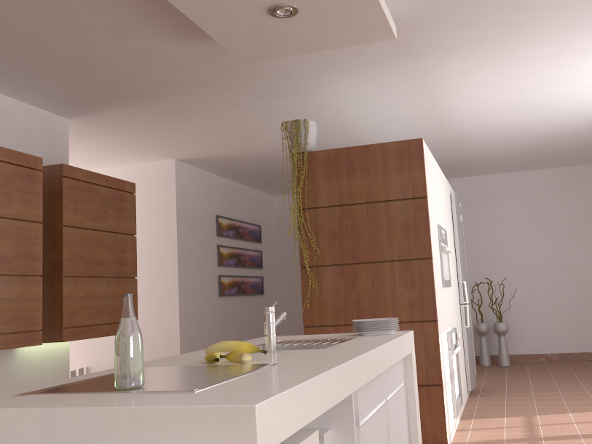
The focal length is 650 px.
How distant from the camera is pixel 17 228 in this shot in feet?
13.2

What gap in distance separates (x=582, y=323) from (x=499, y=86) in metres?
4.56

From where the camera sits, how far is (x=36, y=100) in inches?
184

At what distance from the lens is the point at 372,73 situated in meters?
4.40

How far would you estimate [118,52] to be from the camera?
12.6ft

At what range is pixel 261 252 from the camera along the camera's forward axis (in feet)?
29.0

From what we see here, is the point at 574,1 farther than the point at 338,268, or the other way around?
the point at 338,268

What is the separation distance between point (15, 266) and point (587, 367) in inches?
246

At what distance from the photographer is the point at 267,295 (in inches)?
354

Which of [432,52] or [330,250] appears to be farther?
[330,250]

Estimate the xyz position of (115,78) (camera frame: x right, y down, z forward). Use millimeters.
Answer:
(-1192, -947, 4297)

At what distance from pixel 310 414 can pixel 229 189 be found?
659cm

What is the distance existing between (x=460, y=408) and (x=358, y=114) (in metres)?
2.48

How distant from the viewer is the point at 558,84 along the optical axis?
4.85 meters

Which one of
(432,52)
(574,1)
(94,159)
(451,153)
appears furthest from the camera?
(451,153)

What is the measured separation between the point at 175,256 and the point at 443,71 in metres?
3.46

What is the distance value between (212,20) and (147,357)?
436 centimetres

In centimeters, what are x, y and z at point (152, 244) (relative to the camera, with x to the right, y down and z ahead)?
(-148, 24, 676)

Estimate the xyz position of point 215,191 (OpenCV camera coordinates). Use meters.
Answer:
(-0.95, -0.37, 7.64)

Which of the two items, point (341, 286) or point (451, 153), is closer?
point (341, 286)

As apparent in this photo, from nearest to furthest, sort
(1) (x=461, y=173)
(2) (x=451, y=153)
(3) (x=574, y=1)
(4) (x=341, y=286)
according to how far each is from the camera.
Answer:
(3) (x=574, y=1) < (4) (x=341, y=286) < (2) (x=451, y=153) < (1) (x=461, y=173)

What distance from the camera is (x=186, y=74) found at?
4.27 metres

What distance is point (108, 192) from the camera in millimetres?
4947
